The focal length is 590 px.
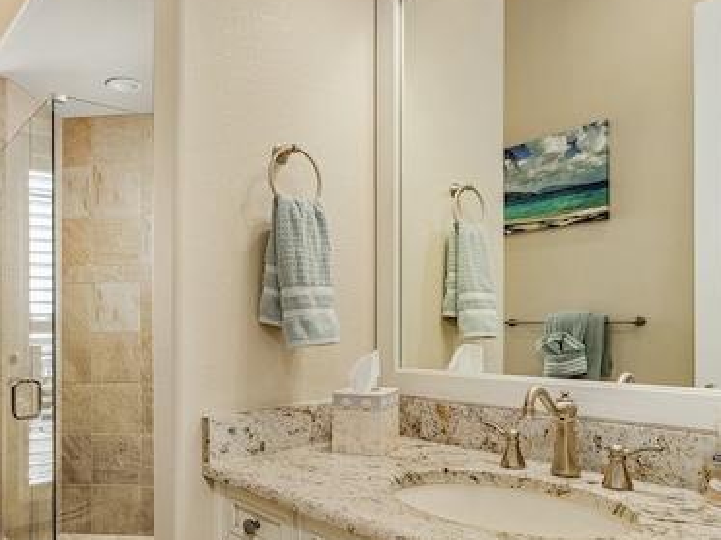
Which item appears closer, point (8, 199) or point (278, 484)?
point (278, 484)

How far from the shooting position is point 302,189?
149 centimetres

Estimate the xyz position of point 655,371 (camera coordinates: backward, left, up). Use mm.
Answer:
(-1207, -558, -202)

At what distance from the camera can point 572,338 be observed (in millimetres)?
1331

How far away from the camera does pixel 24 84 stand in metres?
2.83

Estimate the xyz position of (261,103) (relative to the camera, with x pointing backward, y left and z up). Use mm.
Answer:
(-1413, 242, 391)

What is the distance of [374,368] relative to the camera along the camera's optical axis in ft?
4.71

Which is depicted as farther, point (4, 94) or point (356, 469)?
point (4, 94)

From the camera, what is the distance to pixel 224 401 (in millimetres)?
1285

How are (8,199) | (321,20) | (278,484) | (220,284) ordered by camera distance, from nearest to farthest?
(278,484)
(220,284)
(321,20)
(8,199)

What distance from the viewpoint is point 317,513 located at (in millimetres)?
969

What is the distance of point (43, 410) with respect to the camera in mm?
2129

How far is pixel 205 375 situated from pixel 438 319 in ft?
2.10

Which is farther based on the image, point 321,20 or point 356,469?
point 321,20

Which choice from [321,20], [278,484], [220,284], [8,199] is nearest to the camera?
[278,484]

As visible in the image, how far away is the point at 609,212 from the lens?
130cm

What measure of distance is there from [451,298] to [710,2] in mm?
767

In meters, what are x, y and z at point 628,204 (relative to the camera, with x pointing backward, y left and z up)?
(-1.28, -0.52, 0.12)

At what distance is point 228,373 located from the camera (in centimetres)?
130

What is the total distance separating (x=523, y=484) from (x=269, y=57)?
1108mm

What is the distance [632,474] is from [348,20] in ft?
4.23

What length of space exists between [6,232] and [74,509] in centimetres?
134

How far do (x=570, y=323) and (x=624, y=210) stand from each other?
25cm
